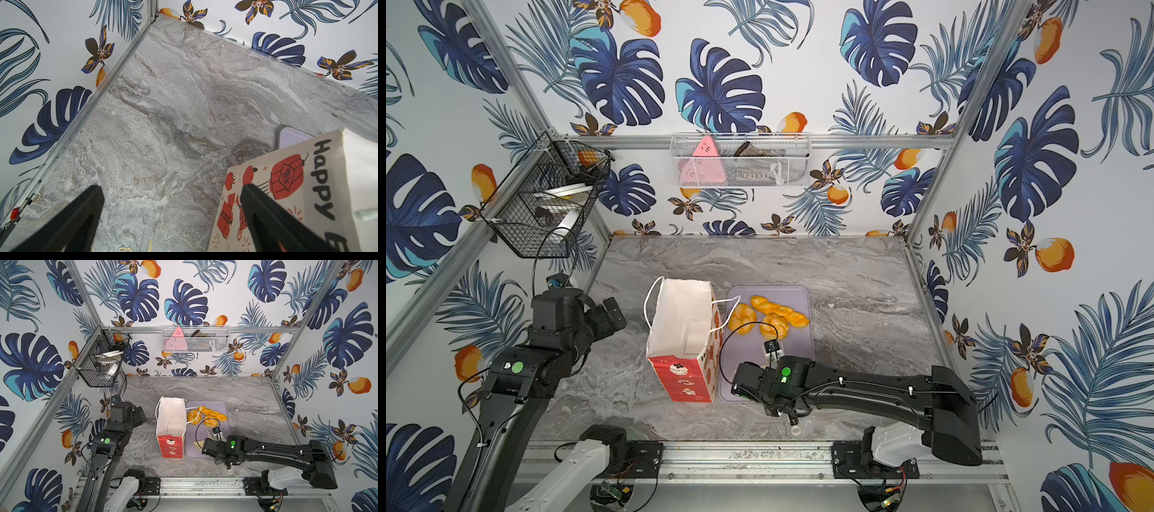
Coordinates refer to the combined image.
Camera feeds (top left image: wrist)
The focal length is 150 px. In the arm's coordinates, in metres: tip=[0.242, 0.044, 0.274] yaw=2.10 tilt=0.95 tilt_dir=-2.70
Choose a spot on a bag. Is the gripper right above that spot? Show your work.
Bag: pixel (288, 192)
Going straight down, the gripper lands at: (157, 192)
Offset right in the picture ≈ 0.139 m
Offset up in the picture ≈ 0.000 m
Picture right, in the arm's axes = (cos(yaw), sin(yaw)) = (cos(2.10), sin(2.10)) = (-0.505, 0.863)
Picture up, in the arm's axes = (-sin(yaw), cos(yaw)) = (-0.863, -0.505)
Move = offset right * picture right + offset up * picture up = 0.139 * (-0.505, 0.863) + 0.000 * (-0.863, -0.505) = (-0.070, 0.120) m
Target = tip + move = (0.242, 0.044) + (-0.070, 0.120) = (0.172, 0.164) m
Distance to move = sqrt((-0.070)^2 + 0.120^2) = 0.139 m
Lined up (within 0.02 m)? 0.139 >= 0.02, so no
